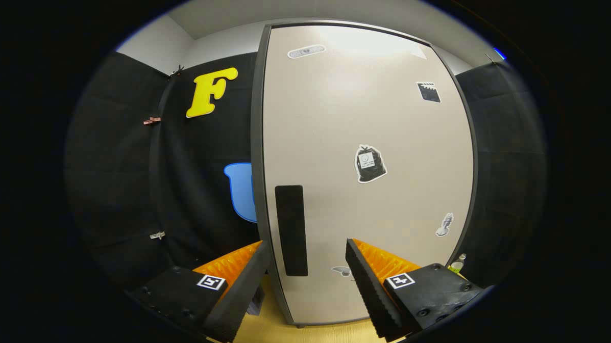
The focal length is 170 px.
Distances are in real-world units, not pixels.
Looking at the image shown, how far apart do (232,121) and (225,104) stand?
12.4 cm

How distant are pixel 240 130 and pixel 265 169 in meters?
0.594

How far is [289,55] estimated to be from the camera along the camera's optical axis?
211 millimetres

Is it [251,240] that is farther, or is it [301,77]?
[251,240]

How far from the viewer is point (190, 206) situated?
2.213 ft

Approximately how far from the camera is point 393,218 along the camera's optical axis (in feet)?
0.671

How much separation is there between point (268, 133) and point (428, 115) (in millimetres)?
243

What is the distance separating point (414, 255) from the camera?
0.205m

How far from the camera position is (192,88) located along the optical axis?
0.695 m

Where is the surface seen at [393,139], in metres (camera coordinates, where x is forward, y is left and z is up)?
(0.201, -0.119, 0.050)

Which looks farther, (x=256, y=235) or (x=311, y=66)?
(x=256, y=235)

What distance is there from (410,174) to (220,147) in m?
0.754

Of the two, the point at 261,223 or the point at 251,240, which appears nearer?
the point at 261,223

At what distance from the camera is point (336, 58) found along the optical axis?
0.670 ft

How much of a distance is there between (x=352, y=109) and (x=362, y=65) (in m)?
0.098

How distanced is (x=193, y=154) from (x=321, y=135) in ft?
2.477

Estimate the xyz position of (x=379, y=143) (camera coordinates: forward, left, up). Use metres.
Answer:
(0.203, -0.097, 0.042)

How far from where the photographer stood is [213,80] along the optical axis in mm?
699

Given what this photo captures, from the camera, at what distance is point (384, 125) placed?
20.2 cm

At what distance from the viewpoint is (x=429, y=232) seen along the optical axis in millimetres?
201

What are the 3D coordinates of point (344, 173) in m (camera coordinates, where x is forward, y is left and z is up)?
(0.208, -0.049, -0.002)
